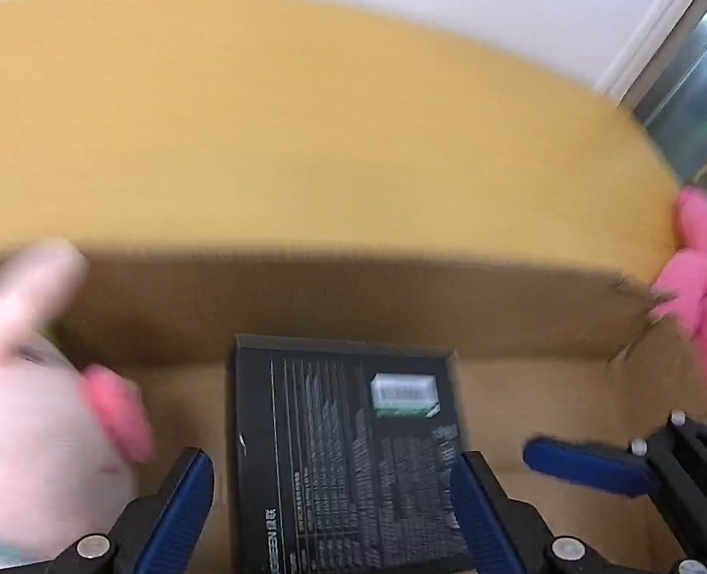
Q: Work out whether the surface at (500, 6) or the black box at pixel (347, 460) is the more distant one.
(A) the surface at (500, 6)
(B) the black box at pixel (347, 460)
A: (A) the surface at (500, 6)
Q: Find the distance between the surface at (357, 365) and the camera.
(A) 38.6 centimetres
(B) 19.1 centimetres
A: (B) 19.1 centimetres
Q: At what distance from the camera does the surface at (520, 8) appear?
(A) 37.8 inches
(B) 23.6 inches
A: (B) 23.6 inches
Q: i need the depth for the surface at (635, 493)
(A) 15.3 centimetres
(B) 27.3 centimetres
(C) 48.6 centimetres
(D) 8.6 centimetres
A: (A) 15.3 centimetres
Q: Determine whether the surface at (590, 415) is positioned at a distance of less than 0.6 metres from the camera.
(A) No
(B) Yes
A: (B) Yes
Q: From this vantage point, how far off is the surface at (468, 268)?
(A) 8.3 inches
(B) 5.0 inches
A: (A) 8.3 inches
